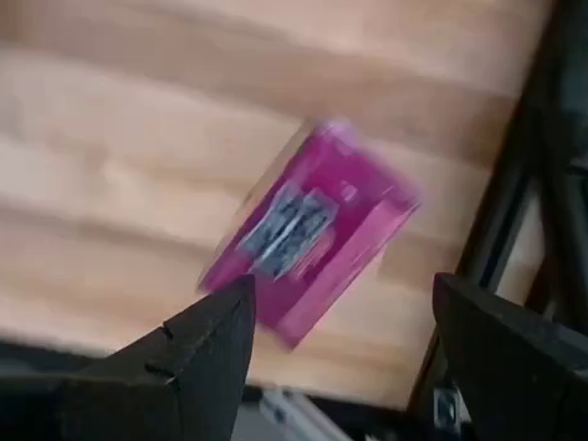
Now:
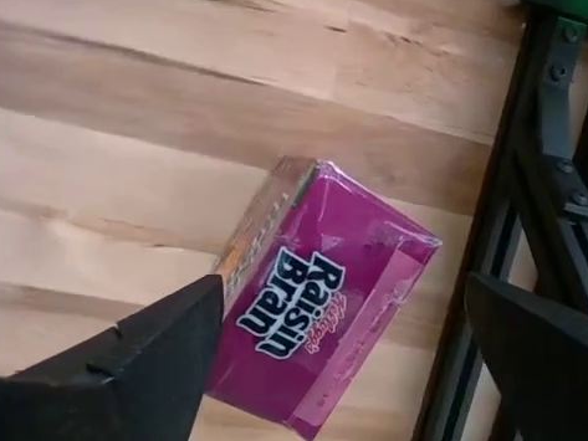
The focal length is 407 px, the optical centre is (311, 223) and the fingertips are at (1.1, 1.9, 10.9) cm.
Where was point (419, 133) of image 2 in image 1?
[441, 87]
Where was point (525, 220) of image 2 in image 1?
[536, 176]
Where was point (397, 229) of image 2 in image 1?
[382, 185]
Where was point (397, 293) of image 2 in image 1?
[376, 240]
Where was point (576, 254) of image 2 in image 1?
[576, 210]
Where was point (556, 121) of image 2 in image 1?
[578, 75]
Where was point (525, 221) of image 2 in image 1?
[536, 177]
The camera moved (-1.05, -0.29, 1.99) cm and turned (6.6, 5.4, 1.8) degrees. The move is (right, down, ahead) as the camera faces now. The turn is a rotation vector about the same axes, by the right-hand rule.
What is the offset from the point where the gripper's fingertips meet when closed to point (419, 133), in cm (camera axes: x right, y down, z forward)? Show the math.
Match in image 1: (441, 87)
Lens distortion: small
Corrected for the turn = (441, 87) rotated by (-6.6, -5.4, -1.8) degrees = (393, 137)
Shift in x = 393 − 419 = -26 px
Pixels from centre = 393 − 311 = 82 px
Depth = (focal length × move right − pixels from centre × move ahead) ÷ shift = (407 × (-1.05) − 82 × 1.99) ÷ (-26) = (-427.35 − 163.18) ÷ (-26) = -590.53 ÷ (-26) = 22.7 cm
Right of the camera = (x − centre x) × depth ÷ focal length = (419 − 311) × 22.7 ÷ 407 = 6.0 cm
Down from the camera = (y − centre y) × depth ÷ focal length = (133 − 223) × 22.7 ÷ 407 = -5.0 cm
Offset = (right, down, depth) − fingertips = (6.0, -5.0, 22.7) − (1.1, 1.9, 10.9) = (4.9, -6.9, 11.8) cm
Between the fingers? no
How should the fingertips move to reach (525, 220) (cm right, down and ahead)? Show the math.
Match in image 1: (536, 176)
Lens distortion: small
Corrected for the turn = (536, 176) rotated by (-6.6, -5.4, -1.8) degrees = (486, 218)
Shift in x = 486 − 525 = -39 px
Pixels from centre = 486 − 311 = 175 px
Depth = (focal length × move right − pixels from centre × move ahead) ÷ shift = (407 × (-1.05) − 175 × 1.99) ÷ (-39) = (-427.35 − 348.25) ÷ (-39) = -775.6 ÷ (-39) = 19.9 cm
Right of the camera = (x − centre x) × depth ÷ focal length = (525 − 311) × 19.9 ÷ 407 = 10.5 cm
Down from the camera = (y − centre y) × depth ÷ focal length = (220 − 223) × 19.9 ÷ 407 = -0.1 cm
Offset = (right, down, depth) − fingertips = (10.5, -0.1, 19.9) − (1.1, 1.9, 10.9) = (9.4, -2.0, 9.0) cm
Between the fingers? no
